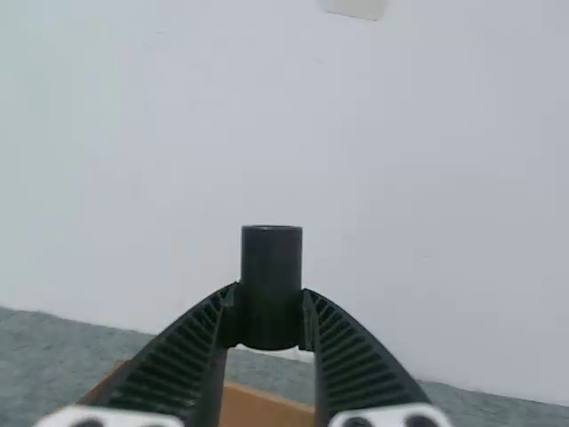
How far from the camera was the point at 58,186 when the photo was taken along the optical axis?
44.3 cm

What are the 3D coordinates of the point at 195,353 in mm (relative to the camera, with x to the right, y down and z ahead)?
(-23, 32, 93)

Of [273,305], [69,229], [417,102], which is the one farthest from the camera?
[69,229]

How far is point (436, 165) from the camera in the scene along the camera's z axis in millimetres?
389

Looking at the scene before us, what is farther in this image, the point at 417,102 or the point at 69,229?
the point at 69,229

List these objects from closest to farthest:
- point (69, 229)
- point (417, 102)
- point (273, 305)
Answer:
point (273, 305) → point (417, 102) → point (69, 229)

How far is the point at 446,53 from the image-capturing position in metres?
0.365

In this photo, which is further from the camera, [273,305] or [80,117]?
[80,117]

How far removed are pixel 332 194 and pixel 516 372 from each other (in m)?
0.274

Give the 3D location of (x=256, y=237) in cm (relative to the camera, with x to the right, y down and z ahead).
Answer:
(-1.1, 0.7, 12.0)

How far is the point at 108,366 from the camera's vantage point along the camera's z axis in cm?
41.5

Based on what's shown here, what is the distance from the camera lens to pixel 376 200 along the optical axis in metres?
0.403

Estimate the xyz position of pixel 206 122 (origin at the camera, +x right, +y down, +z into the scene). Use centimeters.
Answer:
(-8.7, -9.2, 40.3)

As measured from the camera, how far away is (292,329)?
0.405 ft

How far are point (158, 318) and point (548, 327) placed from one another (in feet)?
1.397

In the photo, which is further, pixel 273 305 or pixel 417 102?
pixel 417 102

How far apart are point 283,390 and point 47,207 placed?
328 millimetres

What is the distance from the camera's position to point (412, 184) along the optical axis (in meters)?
0.395

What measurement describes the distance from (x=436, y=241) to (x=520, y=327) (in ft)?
0.421

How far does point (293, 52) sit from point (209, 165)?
139mm

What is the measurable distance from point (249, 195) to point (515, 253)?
0.274m

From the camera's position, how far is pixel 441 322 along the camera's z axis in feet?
1.401

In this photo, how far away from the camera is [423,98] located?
37.5 centimetres
